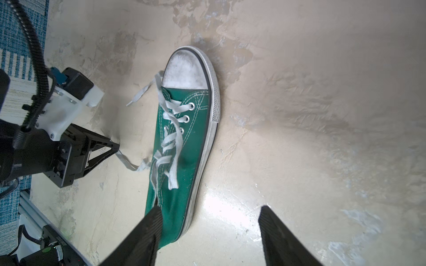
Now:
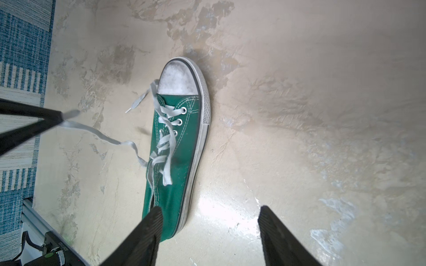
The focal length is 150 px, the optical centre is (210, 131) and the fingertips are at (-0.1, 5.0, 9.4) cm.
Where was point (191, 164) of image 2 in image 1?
[198, 165]
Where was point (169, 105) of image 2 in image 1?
[175, 100]
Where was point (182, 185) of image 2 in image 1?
[188, 187]
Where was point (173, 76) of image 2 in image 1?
[180, 67]
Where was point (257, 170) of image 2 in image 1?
[271, 174]
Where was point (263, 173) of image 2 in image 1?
[277, 178]
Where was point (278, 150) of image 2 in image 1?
[295, 153]
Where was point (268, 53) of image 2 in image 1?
[288, 45]
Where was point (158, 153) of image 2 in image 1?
[162, 153]
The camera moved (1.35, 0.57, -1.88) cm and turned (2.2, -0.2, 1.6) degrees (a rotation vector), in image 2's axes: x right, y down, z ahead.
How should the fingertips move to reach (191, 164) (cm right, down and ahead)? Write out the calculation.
Same point in image 1: (198, 165)
Lens distortion: small
With the camera's turn undone = (198, 165) rotated by (-2.2, 0.2, -1.6) degrees = (199, 171)
Shift in x = 199 - 191 = 8 px, too small to triangulate
Depth ~ 21.6 cm
Right of the camera ~ -2.7 cm
Down from the camera ~ 4.5 cm
Offset = (right, down, depth) - fingertips = (-2.7, 4.5, 21.6) - (-0.1, 5.0, 9.4) = (-2.6, -0.5, 12.2) cm
Would closing now pinch that exact spot? no
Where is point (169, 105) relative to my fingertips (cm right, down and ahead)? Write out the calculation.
Same point in image 1: (175, 100)
Lens distortion: small
With the camera's turn undone = (175, 100) rotated by (-2.2, 0.2, -1.6) degrees = (175, 107)
Shift in x = 175 - 169 = 6 px, too small to triangulate
Depth ~ 22.0 cm
Right of the camera ~ -6.0 cm
Down from the camera ~ -3.5 cm
Offset = (right, down, depth) - fingertips = (-6.0, -3.5, 22.0) - (-0.1, 5.0, 9.4) = (-5.9, -8.5, 12.6) cm
Would closing now pinch that exact spot? no
